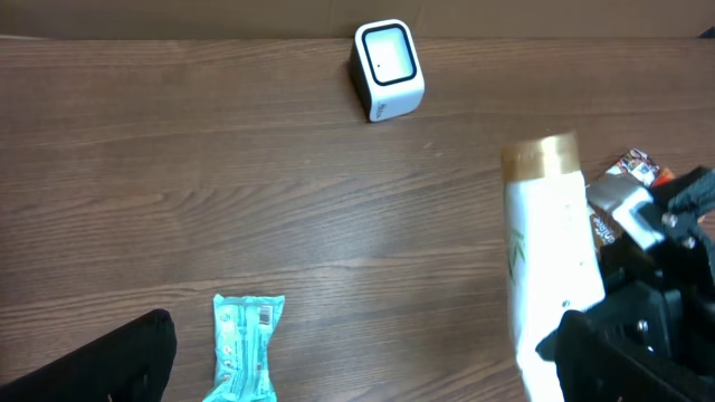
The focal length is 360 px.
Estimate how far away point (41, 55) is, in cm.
52.1
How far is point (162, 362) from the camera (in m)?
0.090
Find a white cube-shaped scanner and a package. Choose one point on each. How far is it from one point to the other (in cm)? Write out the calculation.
White cube-shaped scanner: at (385, 72), depth ≈ 52.8 cm
Package: at (247, 316), depth ≈ 43.9 cm
Difference across the image ≈ 37.2 cm
Depth difference = 52.8 - 43.9 = 8.9 cm
Straight-line distance = √(difference across the image² + depth difference²) = √(37.2² + 8.9²) = 38.2 cm
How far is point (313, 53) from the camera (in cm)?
60.2
